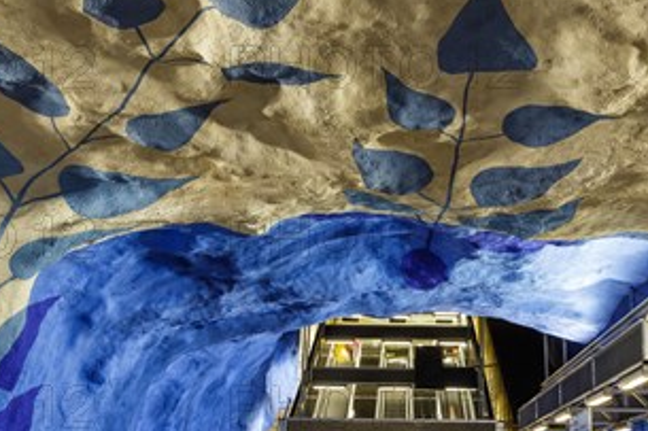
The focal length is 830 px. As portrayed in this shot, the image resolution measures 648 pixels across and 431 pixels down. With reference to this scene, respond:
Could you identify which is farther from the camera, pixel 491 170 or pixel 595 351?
pixel 595 351

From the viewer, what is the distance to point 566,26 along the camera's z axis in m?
5.69

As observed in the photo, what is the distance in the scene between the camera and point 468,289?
13106 mm

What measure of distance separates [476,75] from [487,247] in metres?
4.96

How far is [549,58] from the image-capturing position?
5.98 m

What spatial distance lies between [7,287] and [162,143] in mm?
2664

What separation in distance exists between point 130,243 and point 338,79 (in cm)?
451

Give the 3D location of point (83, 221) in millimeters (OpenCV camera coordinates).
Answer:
(-2333, 84, 8610)

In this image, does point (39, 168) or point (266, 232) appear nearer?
point (39, 168)

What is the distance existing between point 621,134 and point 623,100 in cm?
61

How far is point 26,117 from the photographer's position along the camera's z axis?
7.03m

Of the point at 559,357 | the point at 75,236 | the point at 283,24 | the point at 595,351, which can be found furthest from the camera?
the point at 559,357

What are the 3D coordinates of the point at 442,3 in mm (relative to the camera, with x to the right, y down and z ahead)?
(798, -1402, 5599)

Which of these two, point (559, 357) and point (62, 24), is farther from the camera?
point (559, 357)

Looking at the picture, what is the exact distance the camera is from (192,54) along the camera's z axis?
6148 mm

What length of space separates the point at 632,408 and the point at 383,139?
9397mm

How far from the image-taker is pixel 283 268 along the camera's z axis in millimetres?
11610

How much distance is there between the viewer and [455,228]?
9.75 meters

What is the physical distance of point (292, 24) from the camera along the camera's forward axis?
582 cm

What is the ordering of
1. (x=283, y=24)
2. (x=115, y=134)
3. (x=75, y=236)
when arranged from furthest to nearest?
(x=75, y=236) → (x=115, y=134) → (x=283, y=24)

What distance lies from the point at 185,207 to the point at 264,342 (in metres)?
10.1

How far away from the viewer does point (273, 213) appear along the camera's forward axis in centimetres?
889

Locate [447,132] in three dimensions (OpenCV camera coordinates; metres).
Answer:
(1.05, -0.70, 7.03)
